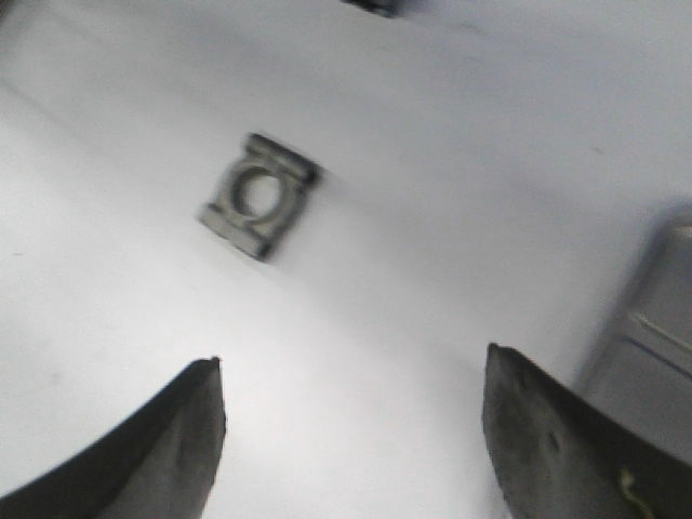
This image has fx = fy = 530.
which is deeper the spot at (140, 303) or the spot at (410, 356)
Answer in JSON.
Answer: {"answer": "spot at (140, 303)"}
which is deeper the spot at (239, 375) or the spot at (76, 56)
Answer in JSON.
Answer: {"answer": "spot at (76, 56)"}
which is deeper the spot at (125, 204) or the spot at (535, 395)
Answer in JSON.
Answer: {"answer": "spot at (125, 204)"}
